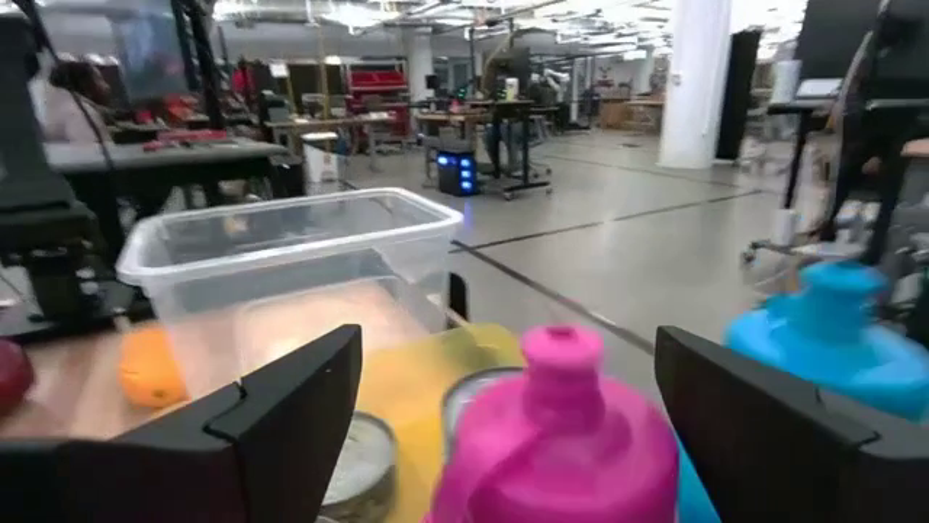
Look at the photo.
Q1. Does reaching the blue bottle at (x=828, y=321) mean moving the hand left or right?
(1) left
(2) right
A1. 2

Q2. How much approach distance remains between the fingertips and the blue bottle at (x=828, y=321)?
A2. 1.5 cm

